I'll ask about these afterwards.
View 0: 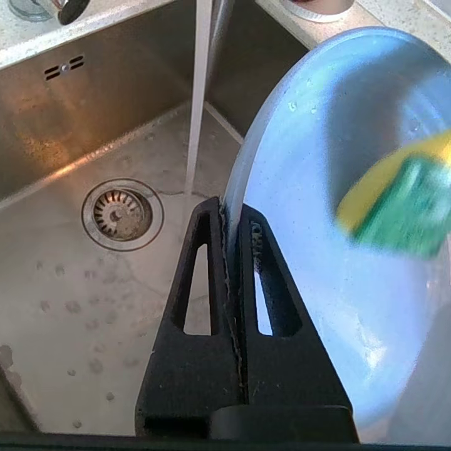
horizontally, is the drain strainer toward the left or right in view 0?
left
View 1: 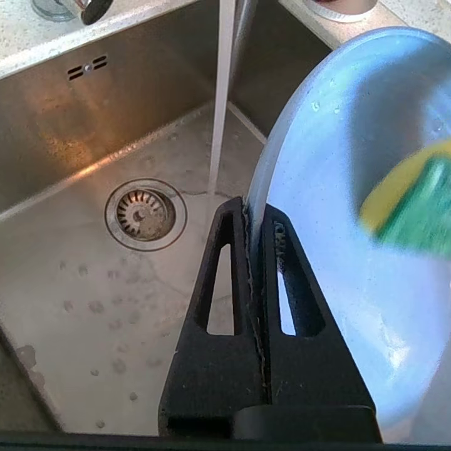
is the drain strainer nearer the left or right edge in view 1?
left
